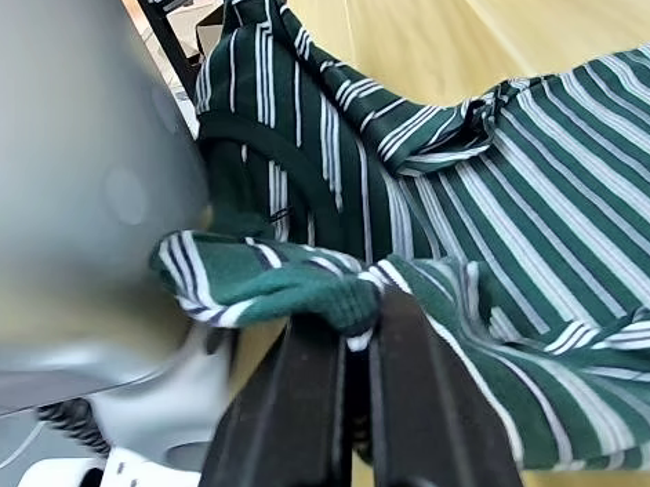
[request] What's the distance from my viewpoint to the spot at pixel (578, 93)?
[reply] 0.287 metres.
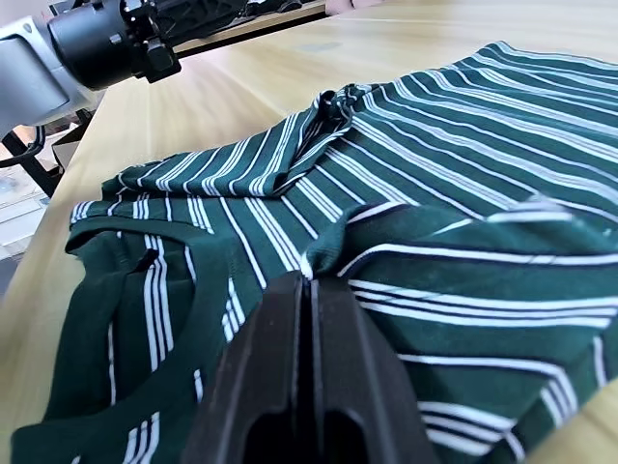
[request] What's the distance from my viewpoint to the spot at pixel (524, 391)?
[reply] 0.078 metres.
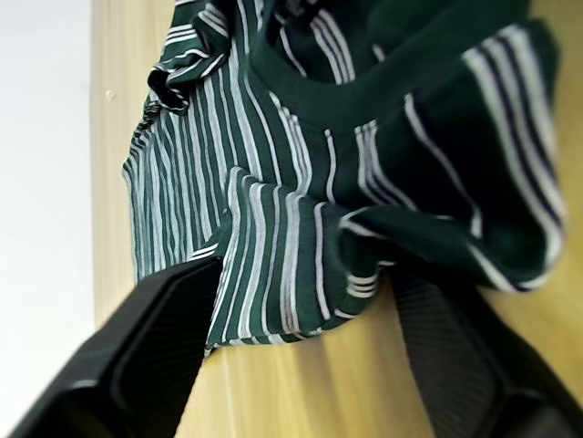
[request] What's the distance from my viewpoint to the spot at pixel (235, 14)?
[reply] 0.169 metres.
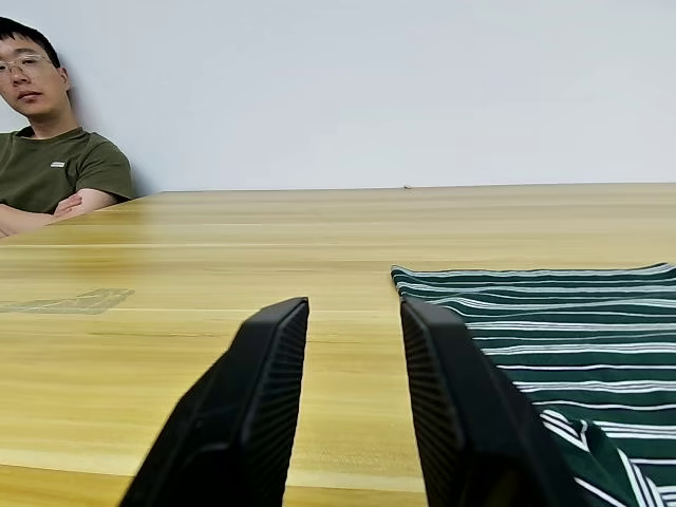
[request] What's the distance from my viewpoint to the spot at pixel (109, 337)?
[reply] 0.261 metres.
